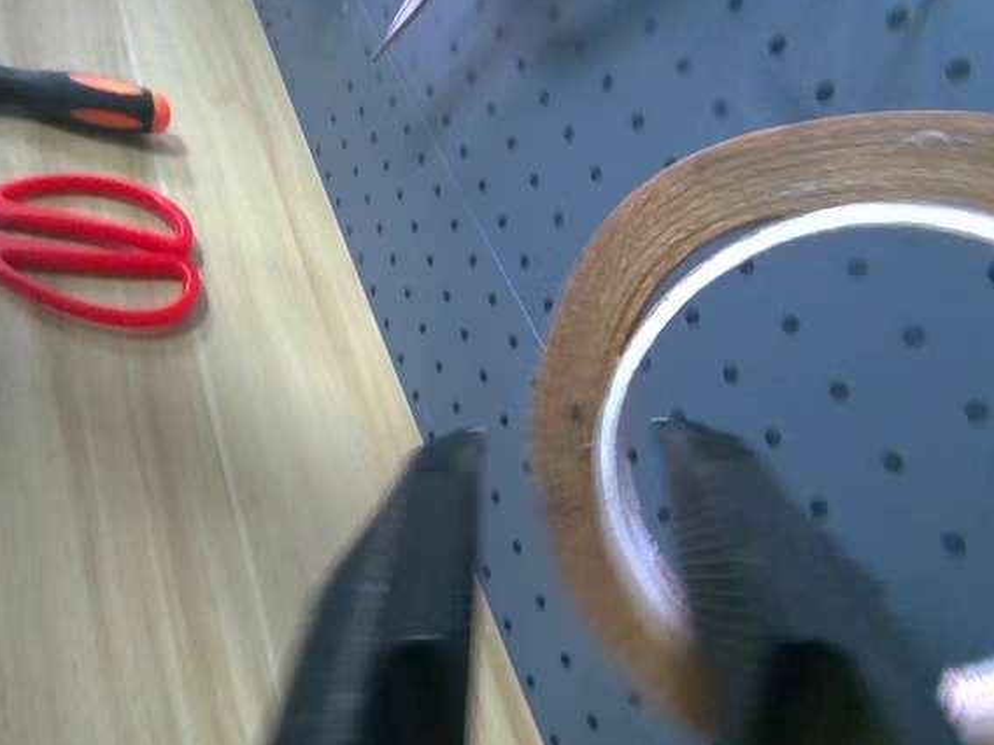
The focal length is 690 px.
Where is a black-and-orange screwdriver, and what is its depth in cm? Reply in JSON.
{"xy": [63, 93], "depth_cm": 31.6}
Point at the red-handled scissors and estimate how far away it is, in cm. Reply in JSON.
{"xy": [81, 248], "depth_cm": 28.4}
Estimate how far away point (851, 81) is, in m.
0.213
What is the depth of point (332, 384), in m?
0.325
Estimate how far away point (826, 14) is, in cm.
21.8
